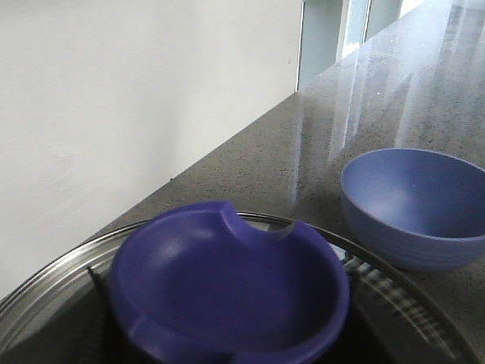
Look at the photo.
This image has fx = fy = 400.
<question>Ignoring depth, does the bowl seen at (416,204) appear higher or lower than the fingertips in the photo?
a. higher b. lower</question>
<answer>a. higher</answer>
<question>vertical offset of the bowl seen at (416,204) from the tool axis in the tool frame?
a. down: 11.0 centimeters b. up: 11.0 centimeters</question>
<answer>a. down: 11.0 centimeters</answer>
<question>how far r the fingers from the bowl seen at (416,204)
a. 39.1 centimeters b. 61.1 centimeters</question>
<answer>a. 39.1 centimeters</answer>
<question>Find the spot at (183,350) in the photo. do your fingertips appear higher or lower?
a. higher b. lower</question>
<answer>a. higher</answer>
